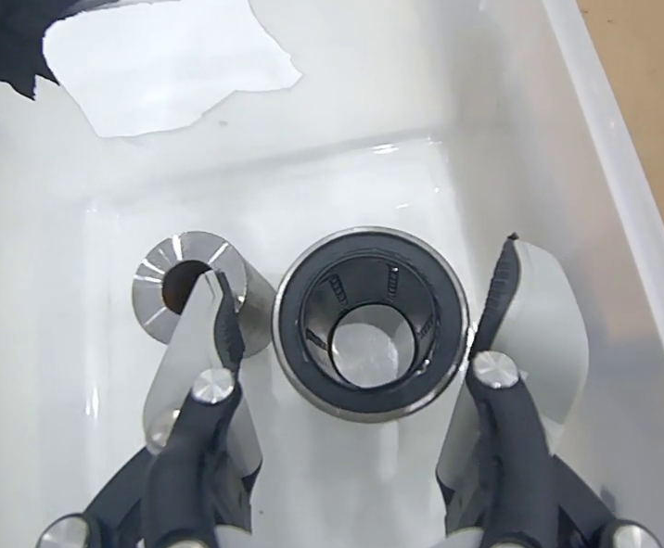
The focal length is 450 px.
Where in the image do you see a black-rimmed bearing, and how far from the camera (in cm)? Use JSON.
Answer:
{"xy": [370, 332], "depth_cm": 18.2}

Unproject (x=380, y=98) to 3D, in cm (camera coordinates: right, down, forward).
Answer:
(1.9, -7.1, 17.8)

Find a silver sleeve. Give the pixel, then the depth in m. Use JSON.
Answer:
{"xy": [157, 263], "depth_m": 0.149}

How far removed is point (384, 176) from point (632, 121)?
121 mm

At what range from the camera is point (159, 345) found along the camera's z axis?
0.20 meters

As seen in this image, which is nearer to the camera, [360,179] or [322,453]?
[322,453]

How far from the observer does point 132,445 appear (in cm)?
18.6

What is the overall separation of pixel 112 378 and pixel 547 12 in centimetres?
20.4

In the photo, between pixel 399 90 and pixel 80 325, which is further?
pixel 80 325

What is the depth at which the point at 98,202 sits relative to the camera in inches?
8.48

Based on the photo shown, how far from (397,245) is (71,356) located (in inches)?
6.21

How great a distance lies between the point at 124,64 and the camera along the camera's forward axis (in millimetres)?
146

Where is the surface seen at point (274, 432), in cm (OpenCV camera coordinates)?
(-2.4, 6.4, 18.0)

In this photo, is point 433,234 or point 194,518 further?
point 433,234

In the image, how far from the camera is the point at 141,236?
0.21 m

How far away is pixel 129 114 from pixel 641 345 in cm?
18.0

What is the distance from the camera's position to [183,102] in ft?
0.55

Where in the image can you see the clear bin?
(588, 106)

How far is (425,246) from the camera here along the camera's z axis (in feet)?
0.39

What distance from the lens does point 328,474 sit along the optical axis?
17.3 cm
